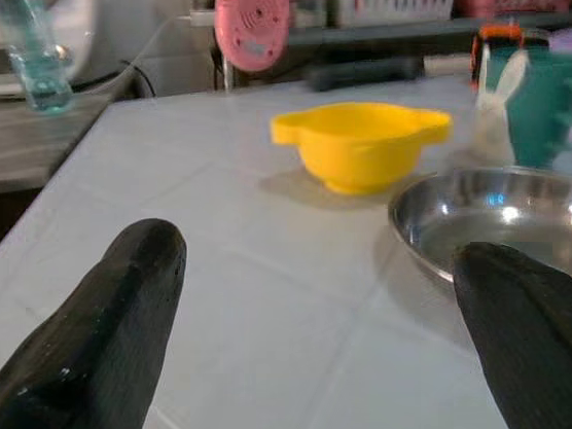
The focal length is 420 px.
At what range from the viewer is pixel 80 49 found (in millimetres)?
773

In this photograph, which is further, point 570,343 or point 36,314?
point 36,314

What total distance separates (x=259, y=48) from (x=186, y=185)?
39.2cm

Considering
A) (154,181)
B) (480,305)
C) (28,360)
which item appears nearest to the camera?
(28,360)

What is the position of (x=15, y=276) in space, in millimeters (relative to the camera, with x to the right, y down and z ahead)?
(-182, 42, 280)

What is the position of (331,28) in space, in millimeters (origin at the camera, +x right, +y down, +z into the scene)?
(84, -345, 774)

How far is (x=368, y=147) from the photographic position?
30.3cm

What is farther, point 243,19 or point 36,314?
point 243,19

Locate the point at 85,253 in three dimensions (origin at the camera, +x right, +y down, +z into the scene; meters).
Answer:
(-0.145, 0.028, 0.301)

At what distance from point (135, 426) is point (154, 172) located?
0.383 meters

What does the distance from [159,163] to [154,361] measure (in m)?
0.399

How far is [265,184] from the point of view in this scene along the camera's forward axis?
386 mm

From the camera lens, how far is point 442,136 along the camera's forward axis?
1.085 ft

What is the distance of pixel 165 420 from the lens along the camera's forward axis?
175 millimetres

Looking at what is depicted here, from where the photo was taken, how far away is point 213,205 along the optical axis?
35.7cm

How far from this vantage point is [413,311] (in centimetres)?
22.6

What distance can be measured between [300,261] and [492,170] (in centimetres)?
16.1

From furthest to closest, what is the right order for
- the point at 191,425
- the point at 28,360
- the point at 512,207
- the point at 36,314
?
the point at 512,207 → the point at 36,314 → the point at 191,425 → the point at 28,360

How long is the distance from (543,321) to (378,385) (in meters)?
0.132

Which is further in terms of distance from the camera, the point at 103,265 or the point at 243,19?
the point at 243,19

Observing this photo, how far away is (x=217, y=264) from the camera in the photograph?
0.903 ft

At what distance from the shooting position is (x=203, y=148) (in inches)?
19.16

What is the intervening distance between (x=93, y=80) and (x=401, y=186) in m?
0.741
